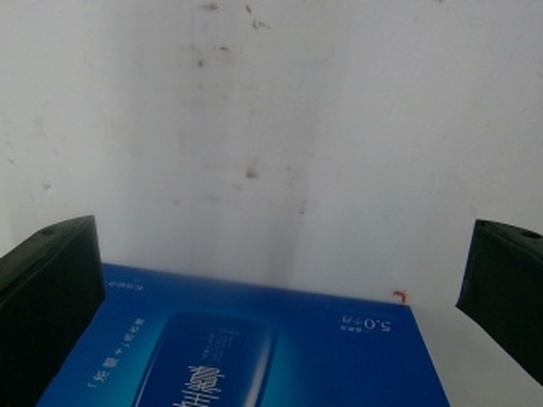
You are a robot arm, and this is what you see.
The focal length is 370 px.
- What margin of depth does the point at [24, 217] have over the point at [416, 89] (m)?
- 0.052 m
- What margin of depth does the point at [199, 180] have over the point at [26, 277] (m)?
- 0.186 m
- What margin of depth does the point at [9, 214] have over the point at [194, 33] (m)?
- 0.055 m
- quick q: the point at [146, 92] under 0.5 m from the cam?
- Yes
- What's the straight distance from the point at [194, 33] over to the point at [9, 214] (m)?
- 0.202 m
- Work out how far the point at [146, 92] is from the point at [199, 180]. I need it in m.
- 0.067 m
